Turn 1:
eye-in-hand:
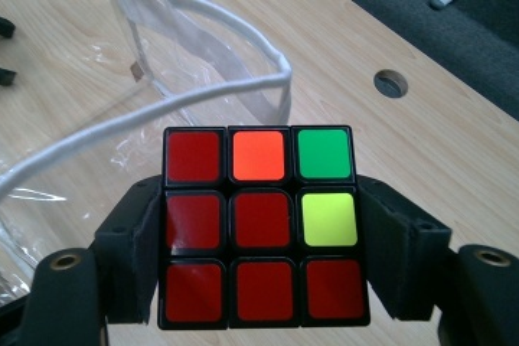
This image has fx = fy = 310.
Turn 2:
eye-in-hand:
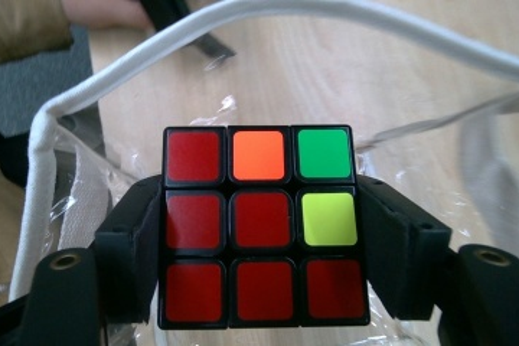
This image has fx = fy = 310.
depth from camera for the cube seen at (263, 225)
Around 8.8 cm
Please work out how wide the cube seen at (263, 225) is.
Around 5.5 cm
